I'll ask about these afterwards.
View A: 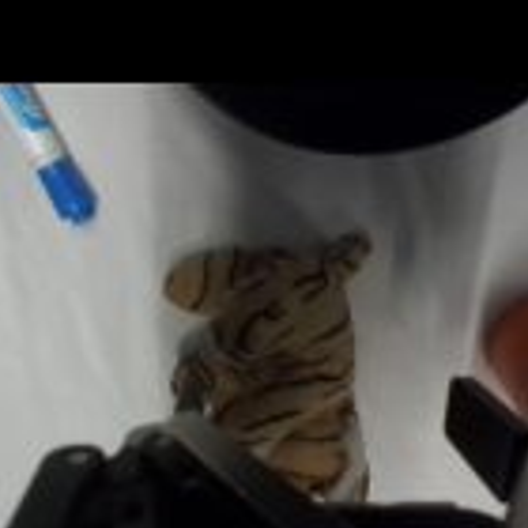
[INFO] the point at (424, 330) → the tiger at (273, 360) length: 9 cm
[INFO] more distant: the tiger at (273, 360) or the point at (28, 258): the point at (28, 258)
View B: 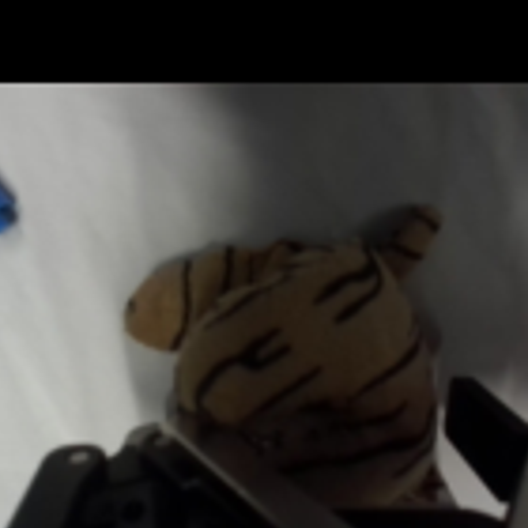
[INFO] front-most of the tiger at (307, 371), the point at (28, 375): the tiger at (307, 371)
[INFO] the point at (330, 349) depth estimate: 11 cm
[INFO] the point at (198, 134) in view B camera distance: 15 cm
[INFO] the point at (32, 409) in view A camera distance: 25 cm
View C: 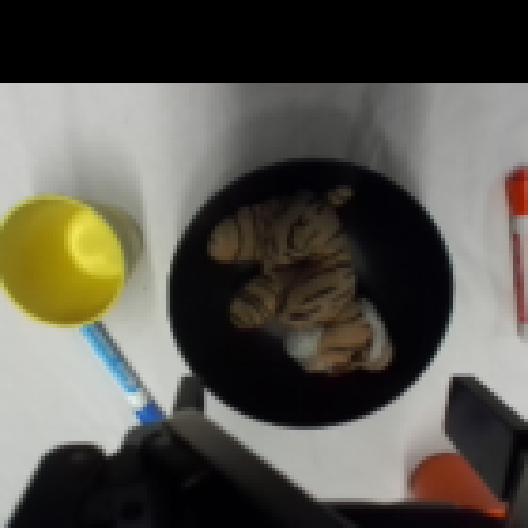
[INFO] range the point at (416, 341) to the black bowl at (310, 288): 8 cm
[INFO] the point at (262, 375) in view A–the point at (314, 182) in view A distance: 10 cm
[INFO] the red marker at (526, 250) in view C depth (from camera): 33 cm
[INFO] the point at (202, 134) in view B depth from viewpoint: 15 cm
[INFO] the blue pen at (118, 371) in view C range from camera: 34 cm
